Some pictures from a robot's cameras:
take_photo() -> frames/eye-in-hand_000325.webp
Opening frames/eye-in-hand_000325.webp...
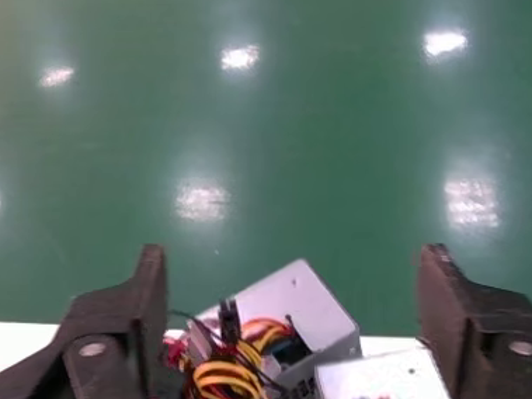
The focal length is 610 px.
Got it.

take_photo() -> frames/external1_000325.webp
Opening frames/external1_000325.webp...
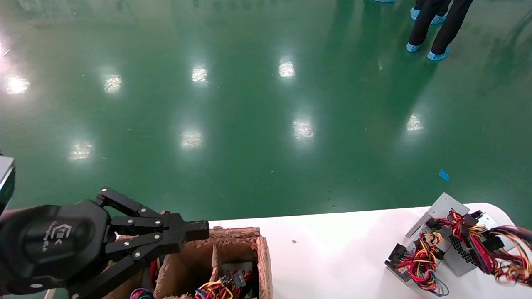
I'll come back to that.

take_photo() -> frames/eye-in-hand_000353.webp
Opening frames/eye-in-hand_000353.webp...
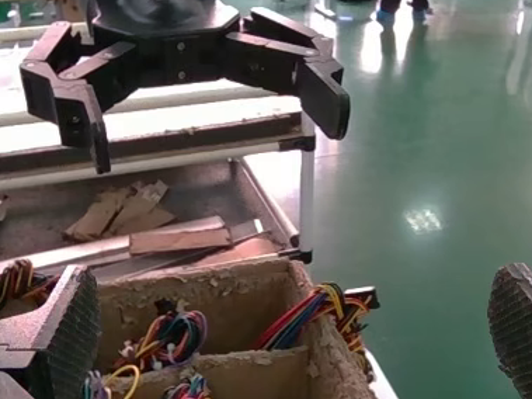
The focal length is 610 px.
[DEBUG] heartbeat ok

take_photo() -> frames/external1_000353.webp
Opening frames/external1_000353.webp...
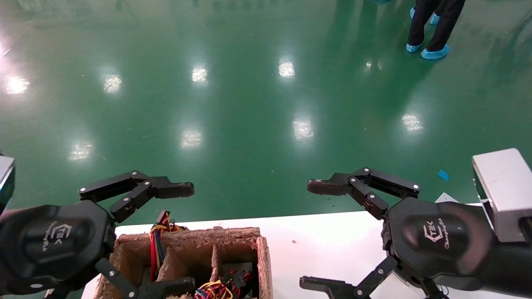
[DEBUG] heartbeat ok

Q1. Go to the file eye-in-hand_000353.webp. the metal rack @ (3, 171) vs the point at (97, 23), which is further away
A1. the metal rack @ (3, 171)

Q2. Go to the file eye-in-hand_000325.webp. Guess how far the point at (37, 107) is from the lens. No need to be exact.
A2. about 2.1 m

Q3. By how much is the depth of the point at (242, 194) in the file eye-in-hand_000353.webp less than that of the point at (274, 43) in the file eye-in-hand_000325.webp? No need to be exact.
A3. 0.6 m

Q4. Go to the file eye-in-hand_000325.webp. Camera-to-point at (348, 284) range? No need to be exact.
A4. about 1.5 m

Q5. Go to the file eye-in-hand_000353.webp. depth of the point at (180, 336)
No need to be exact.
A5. about 0.4 m

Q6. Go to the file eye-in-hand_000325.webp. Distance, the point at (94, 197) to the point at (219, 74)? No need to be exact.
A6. about 0.6 m

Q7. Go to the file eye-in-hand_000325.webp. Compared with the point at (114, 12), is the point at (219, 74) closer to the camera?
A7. yes

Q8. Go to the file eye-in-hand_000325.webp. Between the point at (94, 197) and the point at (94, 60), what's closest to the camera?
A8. the point at (94, 197)

